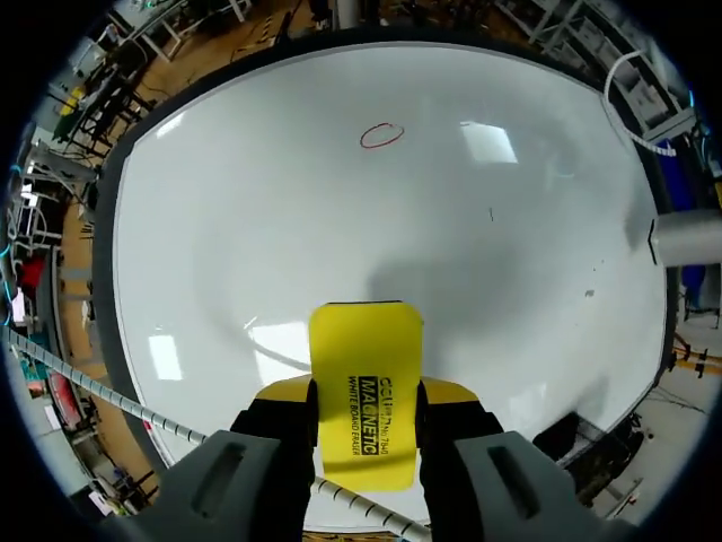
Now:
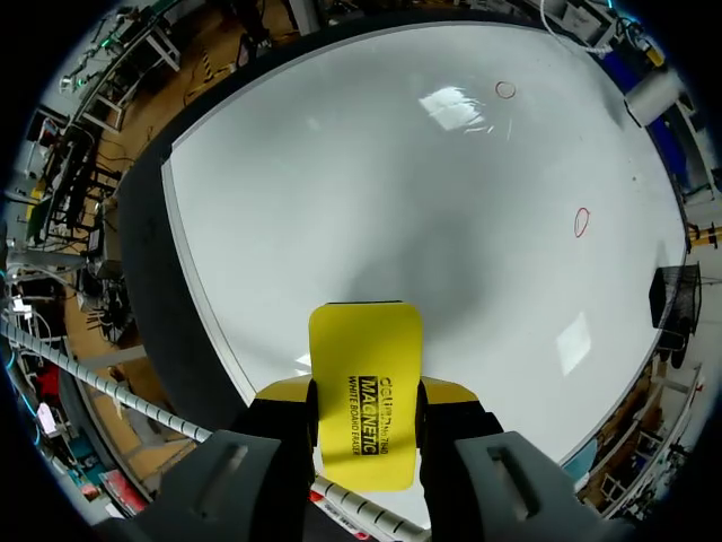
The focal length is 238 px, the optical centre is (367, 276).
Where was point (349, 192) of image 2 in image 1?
[178, 233]
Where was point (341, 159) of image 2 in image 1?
[183, 204]
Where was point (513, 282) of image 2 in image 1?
[257, 353]
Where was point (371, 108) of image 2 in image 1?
[220, 158]
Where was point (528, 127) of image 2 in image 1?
[376, 187]
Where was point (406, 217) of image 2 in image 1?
[196, 265]
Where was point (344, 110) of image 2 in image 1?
[205, 156]
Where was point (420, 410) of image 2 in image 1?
on the gripper
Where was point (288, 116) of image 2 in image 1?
[179, 153]
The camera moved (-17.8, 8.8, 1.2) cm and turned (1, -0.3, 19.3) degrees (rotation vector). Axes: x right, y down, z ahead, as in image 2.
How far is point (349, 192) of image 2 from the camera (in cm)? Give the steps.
In image 1: (178, 233)
Lens distortion: too large to triangulate
Depth by eye ≈ 17.0 cm
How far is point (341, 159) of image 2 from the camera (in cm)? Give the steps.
In image 1: (183, 204)
Lens distortion: too large to triangulate
Depth by eye ≈ 17.1 cm
